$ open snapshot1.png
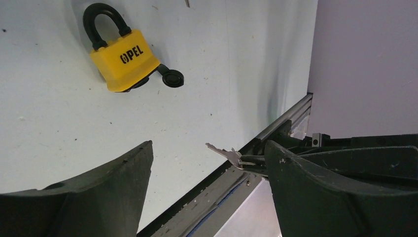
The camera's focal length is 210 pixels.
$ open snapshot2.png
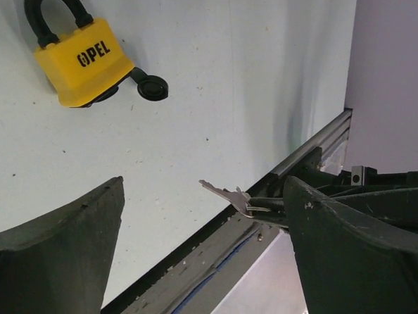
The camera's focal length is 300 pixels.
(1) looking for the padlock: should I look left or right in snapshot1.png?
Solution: left
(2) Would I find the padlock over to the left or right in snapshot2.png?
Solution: left
